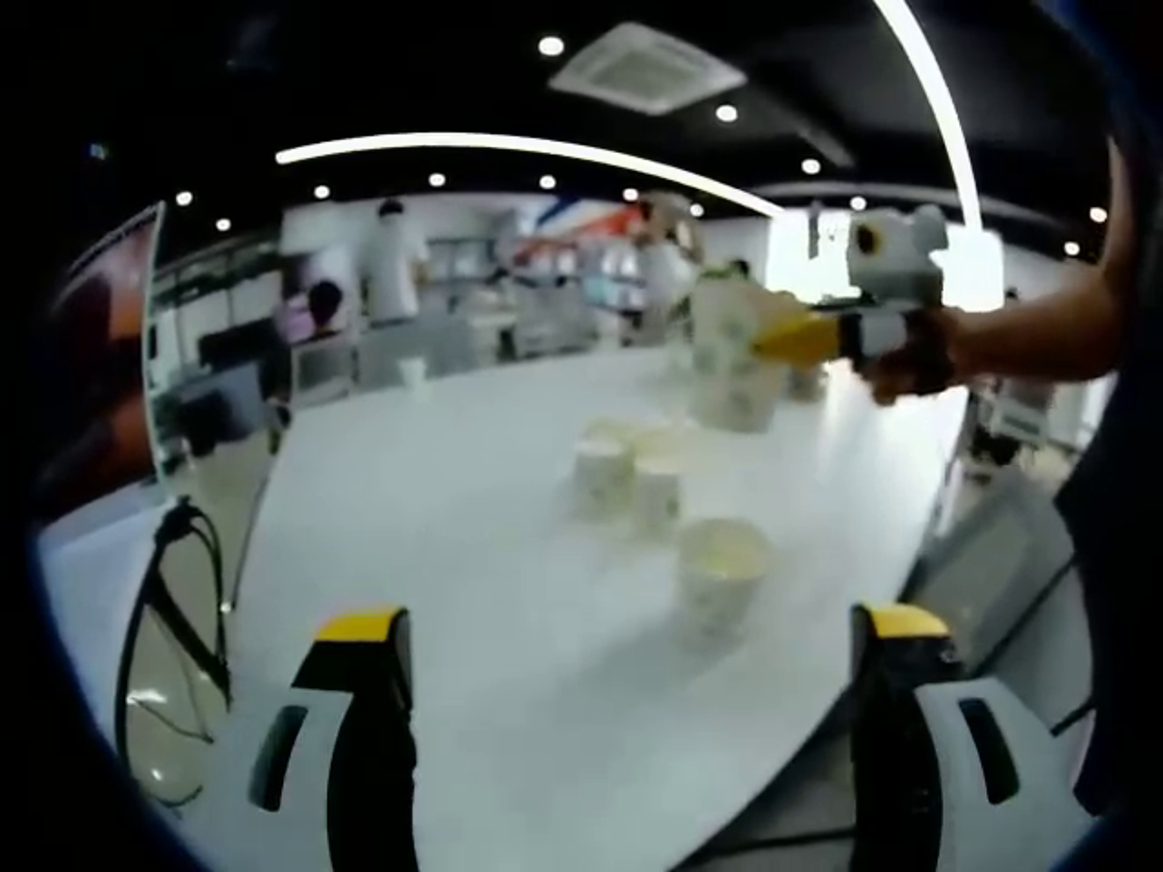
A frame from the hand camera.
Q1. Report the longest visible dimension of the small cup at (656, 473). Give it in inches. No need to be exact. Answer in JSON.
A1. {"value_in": 3}

